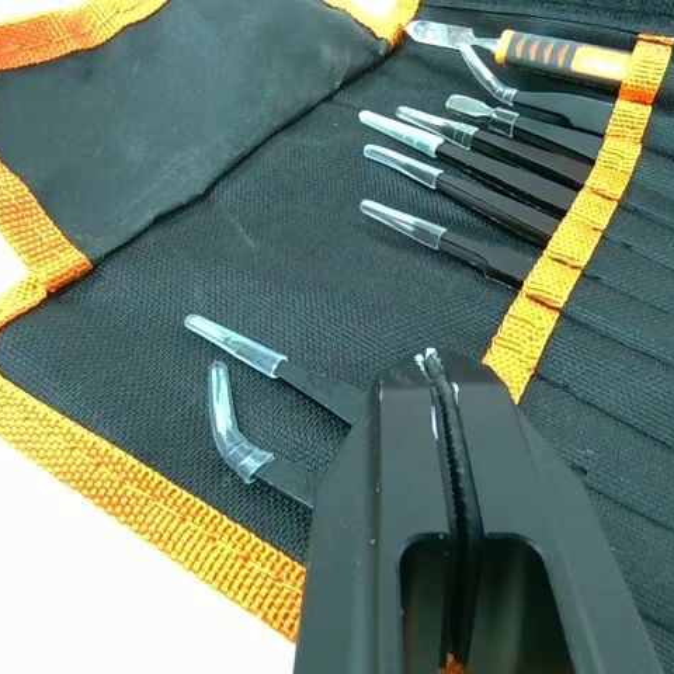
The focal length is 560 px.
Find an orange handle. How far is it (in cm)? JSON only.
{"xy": [559, 56], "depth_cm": 16.1}
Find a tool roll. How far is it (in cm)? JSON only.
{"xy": [159, 150], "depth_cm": 14.5}
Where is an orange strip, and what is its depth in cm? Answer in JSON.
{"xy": [521, 337], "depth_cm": 11.8}
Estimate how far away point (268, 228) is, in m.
0.139
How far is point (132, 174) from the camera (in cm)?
13.9
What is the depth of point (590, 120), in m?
0.157
